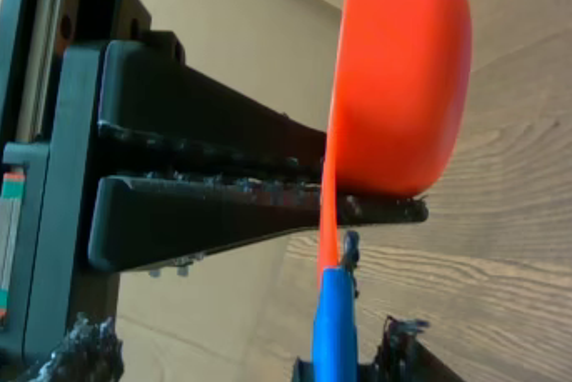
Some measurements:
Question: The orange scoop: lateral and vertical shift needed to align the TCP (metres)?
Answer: Translate 0.030 m to the right and 0.042 m up.

